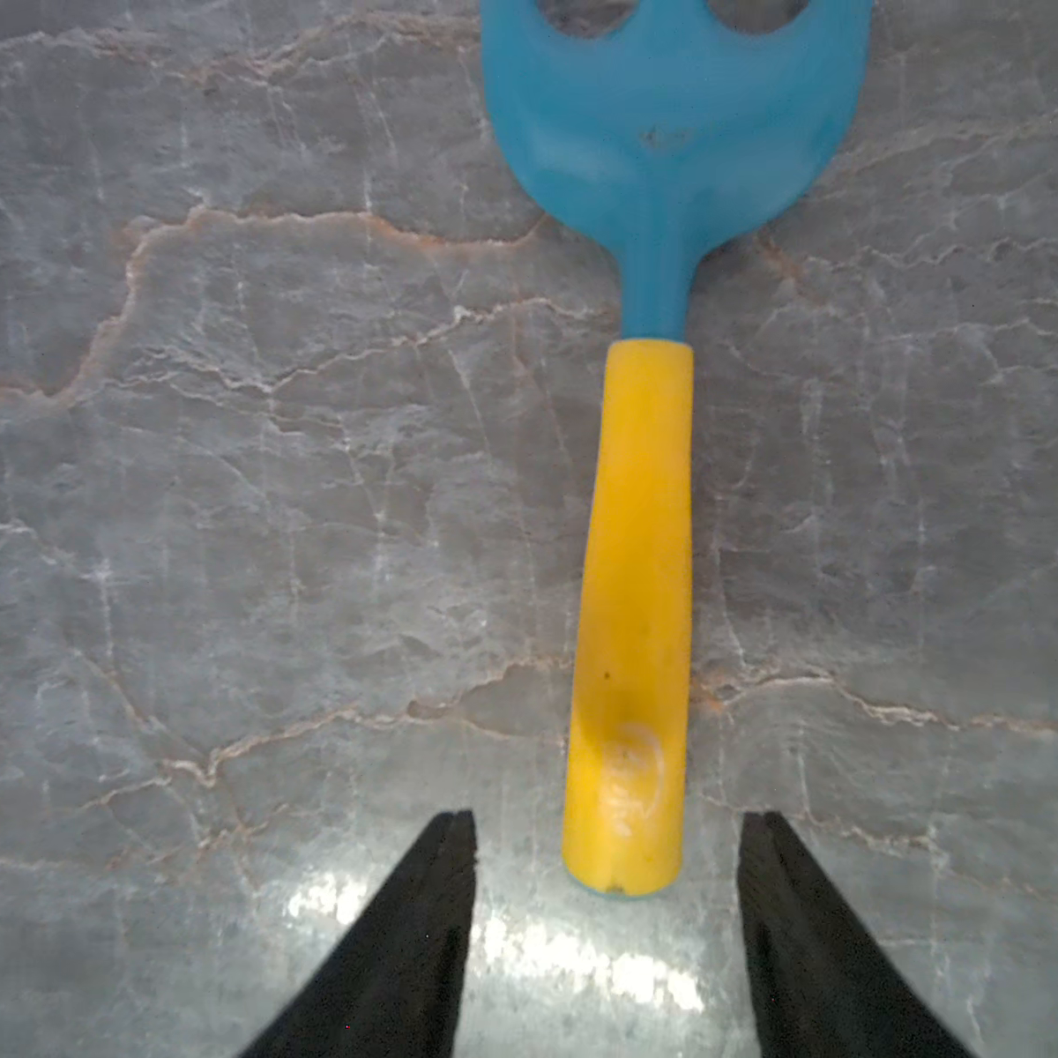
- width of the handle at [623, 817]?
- ~2.1 centimeters.
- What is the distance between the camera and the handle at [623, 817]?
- ~11.2 centimeters.
